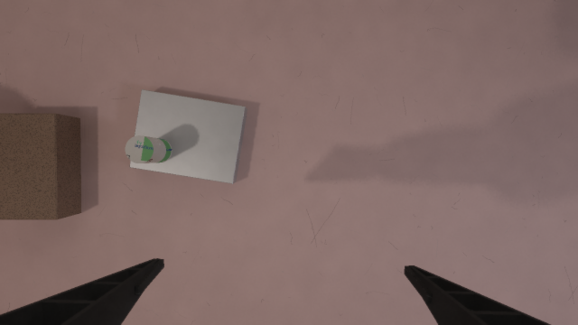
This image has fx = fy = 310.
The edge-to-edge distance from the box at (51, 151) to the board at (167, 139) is 0.05 m.
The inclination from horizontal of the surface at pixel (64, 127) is 90°.
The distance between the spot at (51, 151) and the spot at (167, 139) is 0.08 m.
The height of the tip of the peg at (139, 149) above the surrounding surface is 0.03 m.
